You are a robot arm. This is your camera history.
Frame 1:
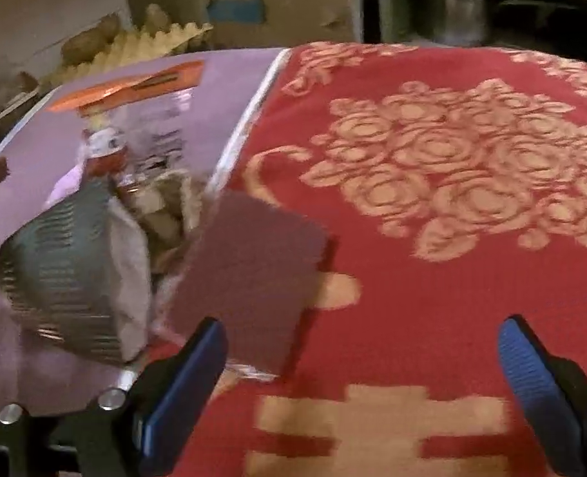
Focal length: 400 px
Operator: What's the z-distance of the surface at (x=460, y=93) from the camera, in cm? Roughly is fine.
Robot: I'd estimate 29 centimetres.
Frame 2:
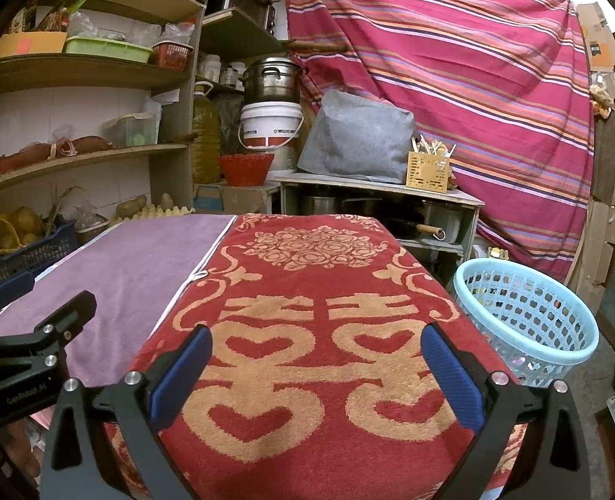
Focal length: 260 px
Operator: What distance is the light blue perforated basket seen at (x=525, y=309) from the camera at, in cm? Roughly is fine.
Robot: Roughly 32 centimetres from the viewpoint.
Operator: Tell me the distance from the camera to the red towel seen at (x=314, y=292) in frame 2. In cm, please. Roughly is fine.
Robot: It's 30 centimetres away.
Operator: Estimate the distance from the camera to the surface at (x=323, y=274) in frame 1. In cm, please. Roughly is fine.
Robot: Its depth is about 19 centimetres.
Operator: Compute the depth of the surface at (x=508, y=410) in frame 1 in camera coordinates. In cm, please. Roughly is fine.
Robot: 13 centimetres or so.
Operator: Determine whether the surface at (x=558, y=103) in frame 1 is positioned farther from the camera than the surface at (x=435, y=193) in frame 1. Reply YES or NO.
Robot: YES
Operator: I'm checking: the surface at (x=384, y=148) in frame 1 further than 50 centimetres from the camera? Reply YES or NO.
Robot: NO
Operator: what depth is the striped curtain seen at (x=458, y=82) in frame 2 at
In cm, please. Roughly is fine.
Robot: I'd estimate 86 centimetres.
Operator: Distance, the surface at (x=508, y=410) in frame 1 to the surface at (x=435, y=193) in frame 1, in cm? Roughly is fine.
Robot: The distance is about 13 centimetres.
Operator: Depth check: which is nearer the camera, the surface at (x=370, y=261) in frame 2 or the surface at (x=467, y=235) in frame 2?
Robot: That would be the surface at (x=370, y=261) in frame 2.
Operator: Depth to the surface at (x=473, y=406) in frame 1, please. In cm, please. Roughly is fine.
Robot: 13 centimetres or so.
